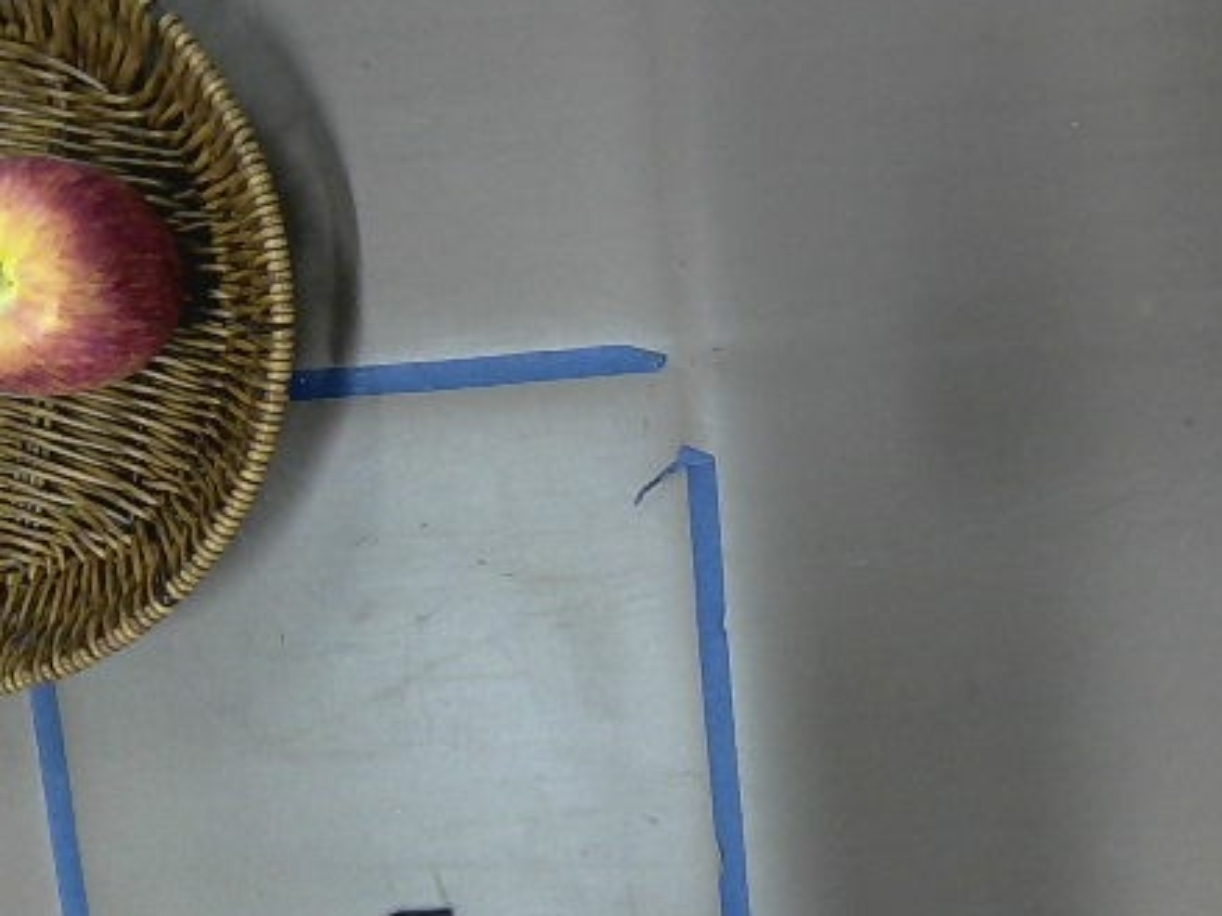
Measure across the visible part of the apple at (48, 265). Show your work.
Real size ≈ 6.9 cm
Opposite edges: (48, 157), (48, 393)
Size in the image = 393 − 157 = 236 px
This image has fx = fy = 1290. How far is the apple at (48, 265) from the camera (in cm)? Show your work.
Depth = focal length × real size ÷ size in the image = 1290 × 6.9 ÷ 236 = 37.7 cm
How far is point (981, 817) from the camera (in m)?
0.438
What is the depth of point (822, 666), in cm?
43.3
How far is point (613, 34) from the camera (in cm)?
40.9
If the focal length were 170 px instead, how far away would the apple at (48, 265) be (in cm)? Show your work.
Depth = focal length × real size ÷ size in the image = 170 × 6.9 ÷ 236 = 5.0 cm
